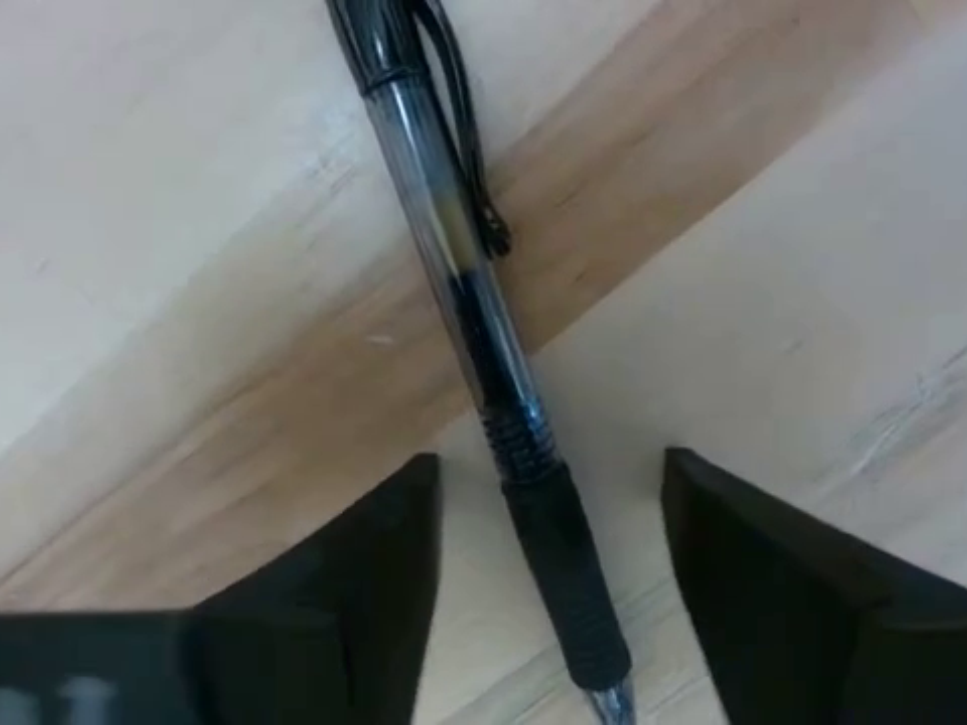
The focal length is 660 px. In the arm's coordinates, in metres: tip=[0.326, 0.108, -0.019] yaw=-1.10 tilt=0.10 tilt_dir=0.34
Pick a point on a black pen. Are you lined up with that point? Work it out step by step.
Black pen: pixel (482, 353)
Going straight down, the gripper lands at: (550, 482)
Error right in the image ~ -0.011 m
Error up in the image ~ 0.027 m
Image right, in the arm's axes = (cos(yaw), sin(yaw)) = (cos(-1.10), sin(-1.10)) = (0.454, -0.891)
Image up, in the arm's axes = (-sin(yaw), cos(yaw)) = (0.891, 0.454)
Move = error right * image right + error up * image up = -0.011 * (0.454, -0.891) + 0.027 * (0.891, 0.454) = (0.019, 0.022) m
New position = tip + move = (0.326, 0.108) + (0.019, 0.022) = (0.345, 0.130) m
Distance to move = sqrt(0.019**2 + 0.022**2) = 0.029 m
Lined up (within 0.02 m)? 0.029 >= 0.02, so no
